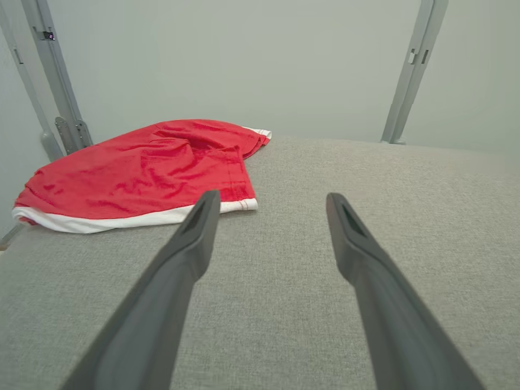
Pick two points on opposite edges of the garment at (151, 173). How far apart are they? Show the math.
Actual size ≈ 27.7 cm
Edges: (23, 189), (243, 163)
Size in the image = √((243 − 23)² + (189 − 163)²) = 222 px
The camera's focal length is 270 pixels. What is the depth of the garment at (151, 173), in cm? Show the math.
Distance from the camera = focal length × actual size / size in the image = 270 × 27.7 / 222 = 33.7 cm
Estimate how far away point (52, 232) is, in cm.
28.6
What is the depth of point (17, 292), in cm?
22.9
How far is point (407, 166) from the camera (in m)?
0.41
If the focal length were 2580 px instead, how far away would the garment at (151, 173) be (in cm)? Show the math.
Distance from the camera = focal length × actual size / size in the image = 2580 × 27.7 / 222 = 321.9 cm
